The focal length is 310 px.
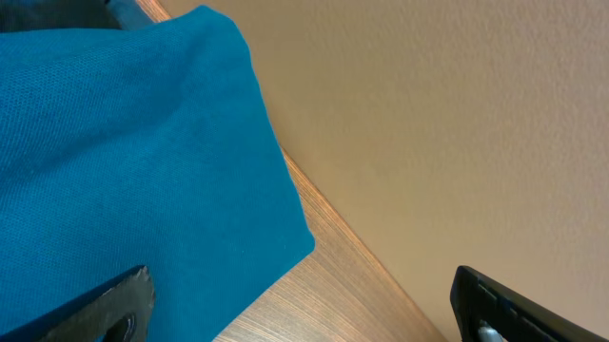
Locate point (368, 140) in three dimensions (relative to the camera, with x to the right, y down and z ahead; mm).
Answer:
(75, -38, 367)

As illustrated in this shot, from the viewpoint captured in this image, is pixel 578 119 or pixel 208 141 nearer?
pixel 208 141

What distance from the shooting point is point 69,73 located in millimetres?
127

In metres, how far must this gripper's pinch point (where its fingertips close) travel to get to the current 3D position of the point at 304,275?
0.367

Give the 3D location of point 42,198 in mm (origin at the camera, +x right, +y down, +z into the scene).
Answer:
(-114, 11, 132)

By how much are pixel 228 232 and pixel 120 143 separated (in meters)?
0.078

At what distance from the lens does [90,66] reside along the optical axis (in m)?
0.132

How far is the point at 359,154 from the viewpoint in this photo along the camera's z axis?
0.393 metres

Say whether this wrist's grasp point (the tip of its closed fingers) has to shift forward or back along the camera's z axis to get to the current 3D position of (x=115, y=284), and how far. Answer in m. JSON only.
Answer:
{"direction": "back", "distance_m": 0.017}

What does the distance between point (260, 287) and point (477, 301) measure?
0.152 meters

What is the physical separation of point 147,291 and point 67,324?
32mm

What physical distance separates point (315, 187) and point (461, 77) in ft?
0.909

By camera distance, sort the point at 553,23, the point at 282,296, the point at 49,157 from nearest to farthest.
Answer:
1. the point at 49,157
2. the point at 553,23
3. the point at 282,296

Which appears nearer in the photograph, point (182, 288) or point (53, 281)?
point (53, 281)

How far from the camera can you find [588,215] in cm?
32.4

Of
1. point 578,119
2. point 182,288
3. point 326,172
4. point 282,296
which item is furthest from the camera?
point 326,172

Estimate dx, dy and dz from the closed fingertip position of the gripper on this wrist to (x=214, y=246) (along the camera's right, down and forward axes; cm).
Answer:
(-5.3, 1.1, 8.9)

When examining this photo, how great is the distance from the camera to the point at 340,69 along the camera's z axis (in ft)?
1.008

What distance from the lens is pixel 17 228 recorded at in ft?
0.419

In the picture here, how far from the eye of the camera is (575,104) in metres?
0.246

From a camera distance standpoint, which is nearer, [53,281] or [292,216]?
[53,281]

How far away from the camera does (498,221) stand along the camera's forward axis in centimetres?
38.8

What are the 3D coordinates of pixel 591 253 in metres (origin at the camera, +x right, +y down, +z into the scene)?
(0.343, 0.098, 0.366)

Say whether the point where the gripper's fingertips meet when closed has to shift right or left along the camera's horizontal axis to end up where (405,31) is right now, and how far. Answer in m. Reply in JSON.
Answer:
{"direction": "right", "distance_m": 0.084}

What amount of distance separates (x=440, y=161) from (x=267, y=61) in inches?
8.75

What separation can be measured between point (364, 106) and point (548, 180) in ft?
0.656

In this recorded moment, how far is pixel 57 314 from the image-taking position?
0.210 feet
